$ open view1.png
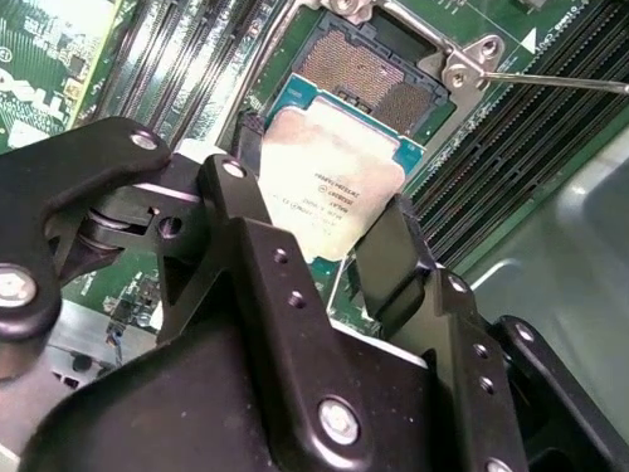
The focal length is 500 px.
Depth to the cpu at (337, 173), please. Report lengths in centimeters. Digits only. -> 14.5
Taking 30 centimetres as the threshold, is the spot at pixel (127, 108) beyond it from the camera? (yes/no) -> No.
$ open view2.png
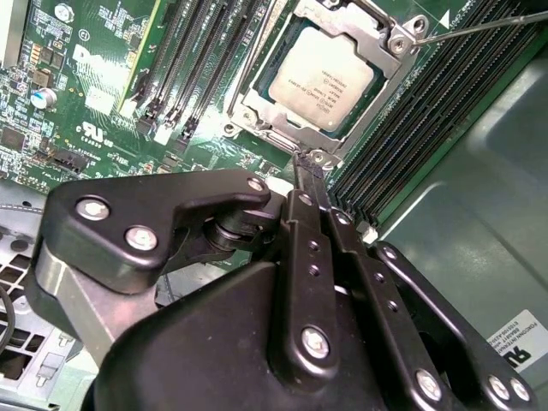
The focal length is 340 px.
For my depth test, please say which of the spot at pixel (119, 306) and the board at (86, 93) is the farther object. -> board at (86, 93)
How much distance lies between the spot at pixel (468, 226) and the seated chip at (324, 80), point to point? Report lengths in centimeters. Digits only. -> 10.3
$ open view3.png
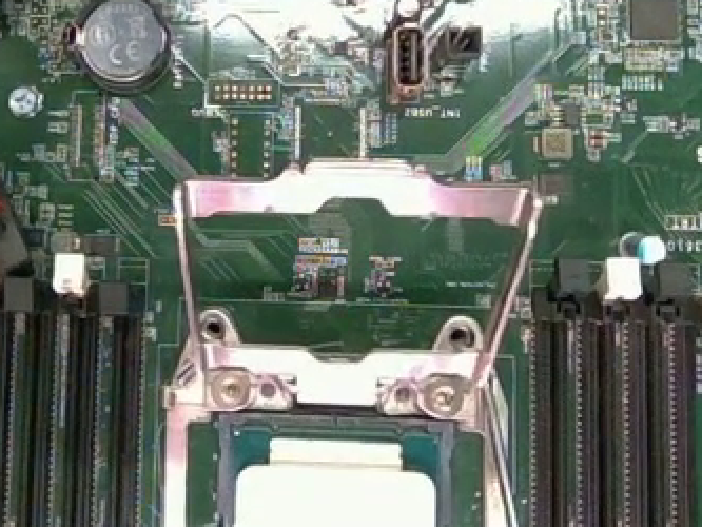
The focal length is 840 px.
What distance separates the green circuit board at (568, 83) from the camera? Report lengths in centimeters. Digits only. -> 19.8
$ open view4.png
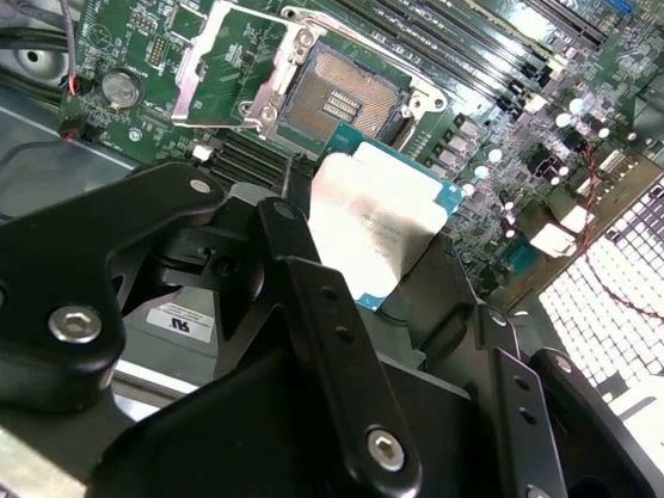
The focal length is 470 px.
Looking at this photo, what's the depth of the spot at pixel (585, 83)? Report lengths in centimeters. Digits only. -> 26.2
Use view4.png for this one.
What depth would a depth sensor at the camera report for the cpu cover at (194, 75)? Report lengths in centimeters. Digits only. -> 21.0
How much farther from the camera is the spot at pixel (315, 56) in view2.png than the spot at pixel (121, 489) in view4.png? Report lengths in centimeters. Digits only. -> 11.2
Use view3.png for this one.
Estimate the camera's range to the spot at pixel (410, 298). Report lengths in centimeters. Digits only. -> 19.5
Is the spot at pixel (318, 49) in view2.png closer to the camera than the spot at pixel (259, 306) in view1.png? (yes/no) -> No.
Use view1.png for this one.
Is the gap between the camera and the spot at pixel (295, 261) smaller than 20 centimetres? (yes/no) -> Yes.
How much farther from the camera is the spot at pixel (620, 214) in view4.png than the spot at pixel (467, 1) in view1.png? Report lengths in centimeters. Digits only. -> 11.3
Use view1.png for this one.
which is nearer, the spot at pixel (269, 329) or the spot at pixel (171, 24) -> spot at pixel (269, 329)
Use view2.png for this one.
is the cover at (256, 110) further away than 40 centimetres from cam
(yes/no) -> No.
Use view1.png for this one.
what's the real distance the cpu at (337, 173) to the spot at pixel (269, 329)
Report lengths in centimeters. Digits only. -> 8.2
